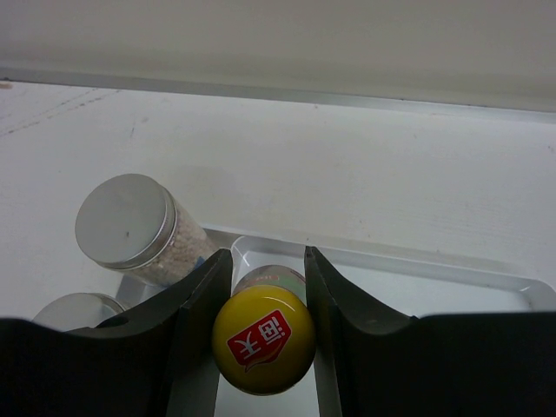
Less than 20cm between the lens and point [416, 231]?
No

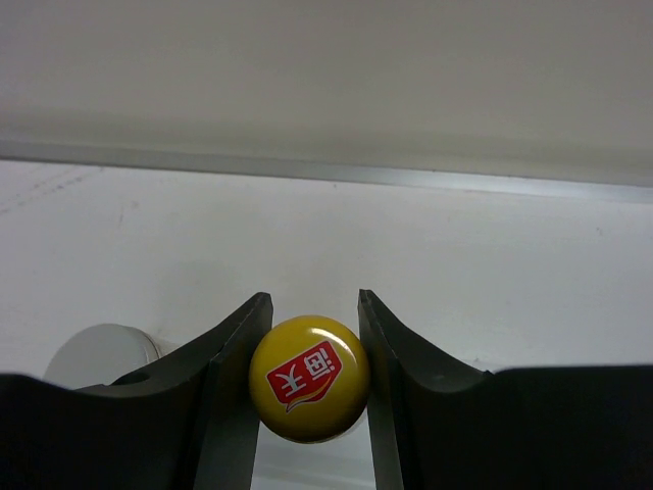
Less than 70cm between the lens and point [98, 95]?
Yes

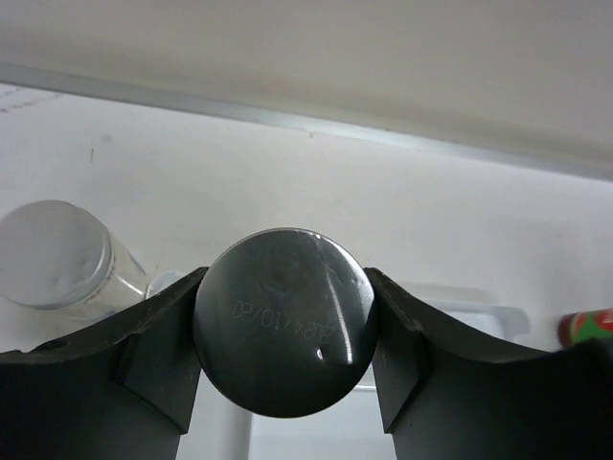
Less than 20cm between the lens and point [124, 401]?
Yes

